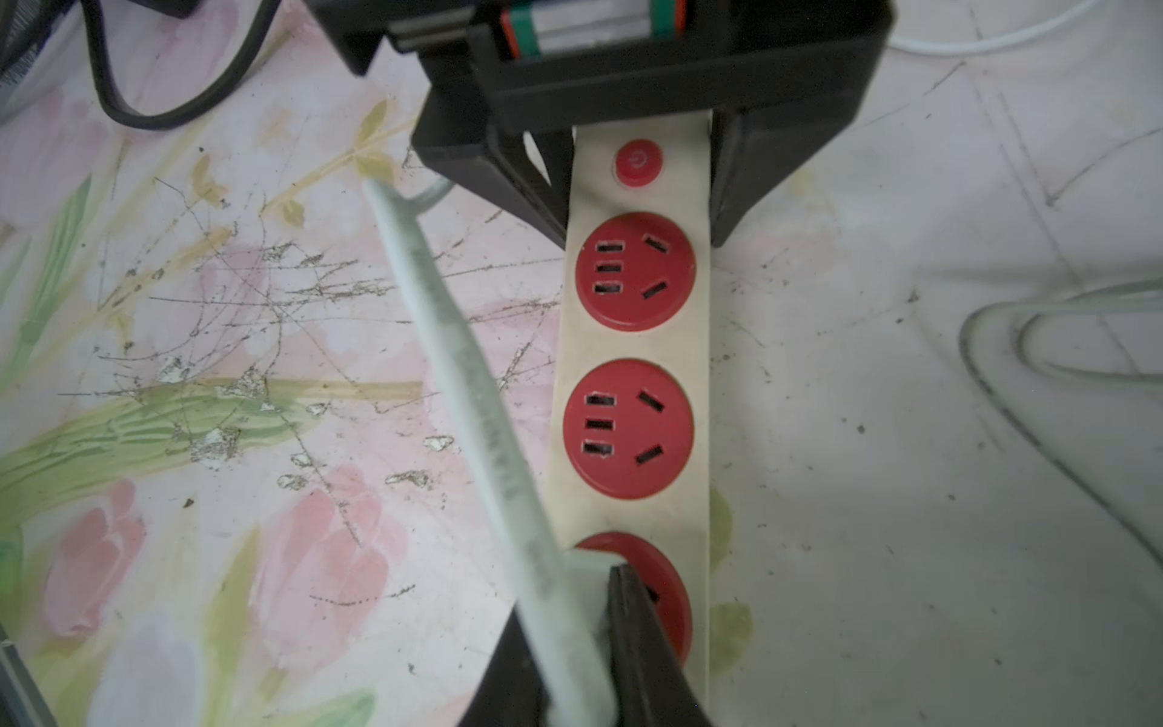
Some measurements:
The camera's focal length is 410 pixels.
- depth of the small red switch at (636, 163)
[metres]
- 0.133 metres.
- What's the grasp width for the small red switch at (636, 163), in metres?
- 0.016 metres.
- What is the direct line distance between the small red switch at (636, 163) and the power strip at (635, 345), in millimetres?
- 57 millimetres.
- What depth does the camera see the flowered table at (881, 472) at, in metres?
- 0.127 metres.
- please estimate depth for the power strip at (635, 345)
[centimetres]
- 11.9 centimetres.
